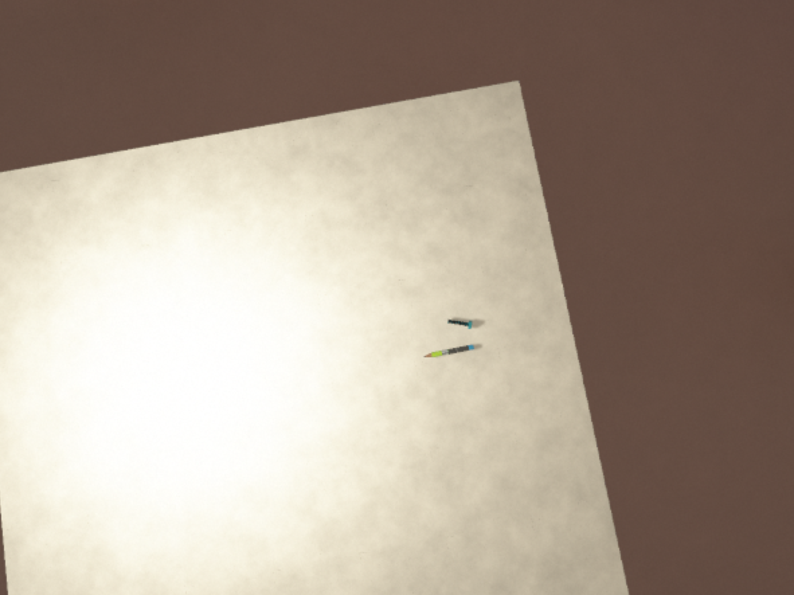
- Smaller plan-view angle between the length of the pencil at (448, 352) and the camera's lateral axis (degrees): 10
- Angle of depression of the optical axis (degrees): 83
